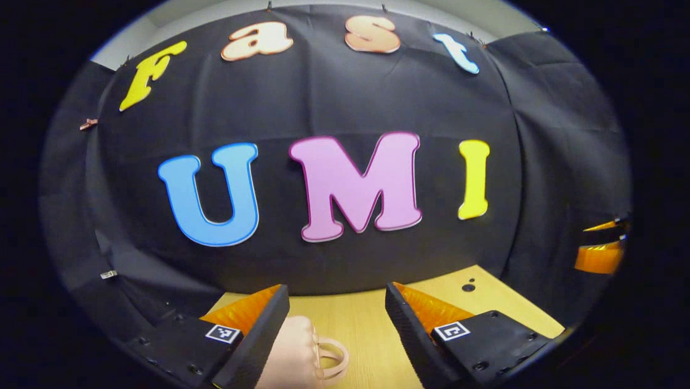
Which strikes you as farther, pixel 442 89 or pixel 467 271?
pixel 467 271

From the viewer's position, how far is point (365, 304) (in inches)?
23.72

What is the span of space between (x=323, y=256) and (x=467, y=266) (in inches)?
23.11

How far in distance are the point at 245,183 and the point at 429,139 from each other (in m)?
0.544

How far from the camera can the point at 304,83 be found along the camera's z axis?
18.45 inches

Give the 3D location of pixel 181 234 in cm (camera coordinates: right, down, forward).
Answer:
(-57.0, 15.9, 51.7)

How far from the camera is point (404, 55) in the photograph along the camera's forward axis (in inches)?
19.76

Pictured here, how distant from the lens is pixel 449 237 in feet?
1.985

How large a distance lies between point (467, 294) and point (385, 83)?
84.0 centimetres

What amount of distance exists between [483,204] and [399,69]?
59.9cm

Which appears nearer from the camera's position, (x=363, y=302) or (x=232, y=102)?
(x=232, y=102)

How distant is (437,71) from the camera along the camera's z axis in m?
0.522

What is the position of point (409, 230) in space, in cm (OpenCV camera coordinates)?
(19.4, 12.3, 57.7)

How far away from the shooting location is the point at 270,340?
0.074 m

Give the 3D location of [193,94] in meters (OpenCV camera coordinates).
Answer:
(-0.481, -0.366, 0.424)

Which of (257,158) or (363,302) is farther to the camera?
(363,302)

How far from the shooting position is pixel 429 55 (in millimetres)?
512

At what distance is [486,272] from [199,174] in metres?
1.111

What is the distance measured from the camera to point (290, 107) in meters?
0.475

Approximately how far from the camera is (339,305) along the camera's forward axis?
606mm

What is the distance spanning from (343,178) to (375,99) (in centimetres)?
27.4
